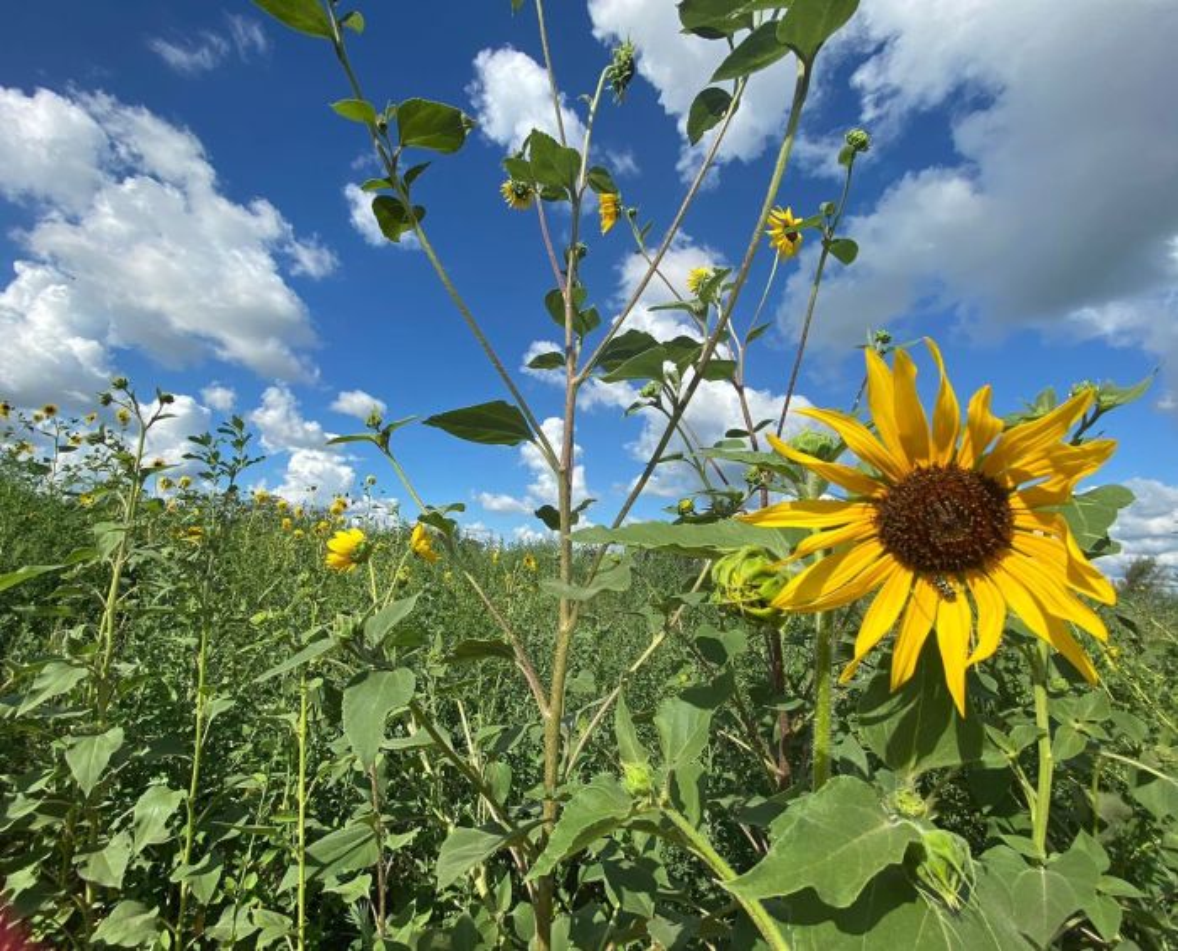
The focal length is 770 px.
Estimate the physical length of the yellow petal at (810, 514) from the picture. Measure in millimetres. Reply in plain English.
36 mm end to end.
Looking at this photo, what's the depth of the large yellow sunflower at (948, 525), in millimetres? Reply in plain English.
It's 206 mm away.
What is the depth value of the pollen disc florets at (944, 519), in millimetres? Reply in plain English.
Depth: 206 mm.
